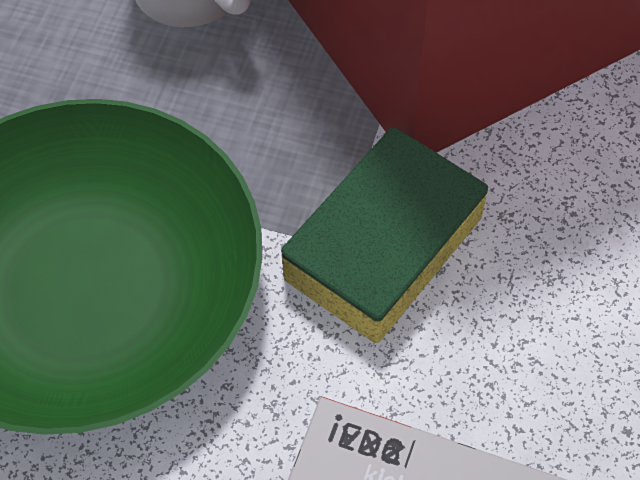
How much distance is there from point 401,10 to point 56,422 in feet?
0.852

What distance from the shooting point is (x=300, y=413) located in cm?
59.5

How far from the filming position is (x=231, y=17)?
0.720m

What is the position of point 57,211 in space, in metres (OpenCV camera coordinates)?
(-0.144, -0.016, 0.649)

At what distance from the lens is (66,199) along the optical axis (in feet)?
2.136

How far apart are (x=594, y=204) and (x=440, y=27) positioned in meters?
0.151

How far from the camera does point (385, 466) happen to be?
516 millimetres

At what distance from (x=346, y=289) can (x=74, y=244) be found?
0.509 feet

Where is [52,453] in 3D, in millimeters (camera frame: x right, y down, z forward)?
(-133, 106, 586)

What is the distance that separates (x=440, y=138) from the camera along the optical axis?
2.162 ft

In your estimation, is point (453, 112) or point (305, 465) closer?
point (305, 465)

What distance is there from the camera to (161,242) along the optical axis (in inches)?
25.14

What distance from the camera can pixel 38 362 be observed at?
0.605 meters

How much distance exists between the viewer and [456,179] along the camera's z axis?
0.623 meters

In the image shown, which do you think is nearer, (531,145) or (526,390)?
(526,390)

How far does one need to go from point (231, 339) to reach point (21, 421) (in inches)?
4.21

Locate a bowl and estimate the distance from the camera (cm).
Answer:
(115,262), 63.3 cm
